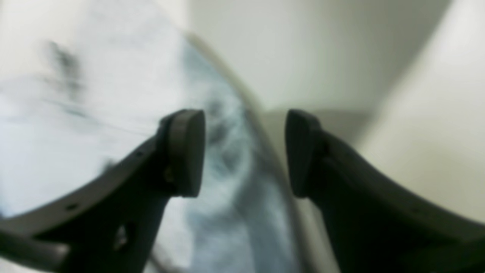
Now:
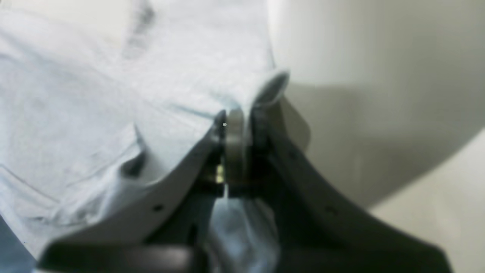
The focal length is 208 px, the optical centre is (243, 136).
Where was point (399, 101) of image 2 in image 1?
[344, 21]
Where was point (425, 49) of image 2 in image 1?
out of view
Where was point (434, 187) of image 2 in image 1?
[424, 120]
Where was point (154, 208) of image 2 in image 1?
on the gripper
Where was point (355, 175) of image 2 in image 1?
hidden
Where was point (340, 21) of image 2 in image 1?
out of view
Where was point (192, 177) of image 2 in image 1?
on the gripper
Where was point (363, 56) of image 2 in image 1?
out of view
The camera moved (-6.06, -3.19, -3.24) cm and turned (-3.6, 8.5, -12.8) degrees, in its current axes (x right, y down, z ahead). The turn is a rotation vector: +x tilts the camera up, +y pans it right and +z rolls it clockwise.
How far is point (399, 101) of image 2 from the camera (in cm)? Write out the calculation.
In image 1: (344, 21)
Lens distortion: small
Corrected for the turn = (344, 21) rotated by (3.6, -8.5, 12.8) degrees = (334, 33)
Shift in y = 33 - 101 = -68 px
Pixels from centre = 33 - 136 = -103 px
Depth = (focal length * move down - pixels from centre * move ahead) / shift = (208 * (-3.19) - (-103) * (-3.24)) / (-68) = (-663.52 - 333.72) / (-68) = -997.24 / (-68) = 14.7 cm
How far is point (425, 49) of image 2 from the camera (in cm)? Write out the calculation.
In image 1: out of view, so can't triangulate
Depth ≈ 13.9 cm
